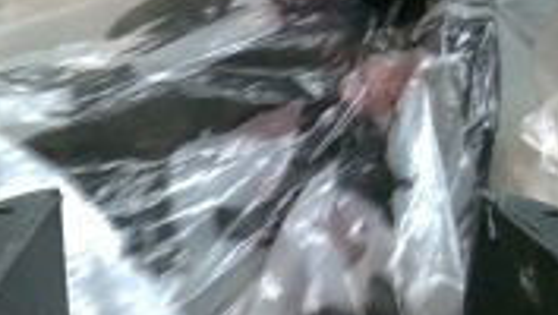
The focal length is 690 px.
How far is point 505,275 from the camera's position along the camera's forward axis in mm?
93

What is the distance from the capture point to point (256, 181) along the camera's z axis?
150 millimetres

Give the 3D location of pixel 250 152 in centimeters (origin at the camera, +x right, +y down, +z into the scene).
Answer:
(-0.7, -0.1, 15.2)

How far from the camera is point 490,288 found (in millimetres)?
96

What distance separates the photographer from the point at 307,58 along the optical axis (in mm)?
159

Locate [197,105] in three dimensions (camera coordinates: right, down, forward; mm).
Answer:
(-19, -12, 155)

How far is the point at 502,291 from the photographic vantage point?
0.307 feet

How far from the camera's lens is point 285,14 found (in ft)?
0.53

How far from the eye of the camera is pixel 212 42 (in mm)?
161

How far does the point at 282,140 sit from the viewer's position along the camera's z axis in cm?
15.3

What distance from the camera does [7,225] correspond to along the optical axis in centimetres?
8.4
